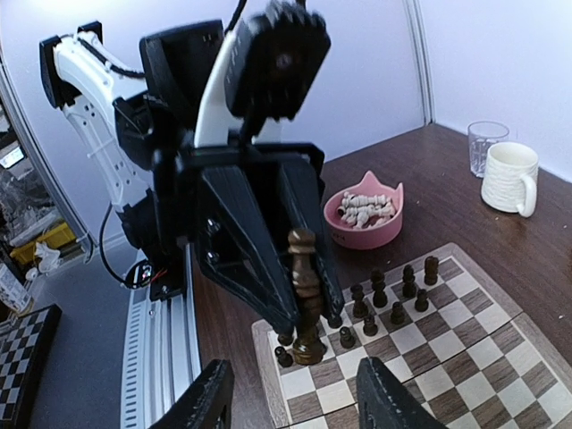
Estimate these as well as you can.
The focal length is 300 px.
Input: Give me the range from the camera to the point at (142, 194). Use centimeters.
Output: 44.4
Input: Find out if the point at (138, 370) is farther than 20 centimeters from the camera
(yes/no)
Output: Yes
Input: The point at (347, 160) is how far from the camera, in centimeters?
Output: 70.3
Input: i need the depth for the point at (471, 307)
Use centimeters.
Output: 28.2
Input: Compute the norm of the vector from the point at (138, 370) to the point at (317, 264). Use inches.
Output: 14.6
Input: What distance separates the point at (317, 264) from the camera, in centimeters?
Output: 12.8
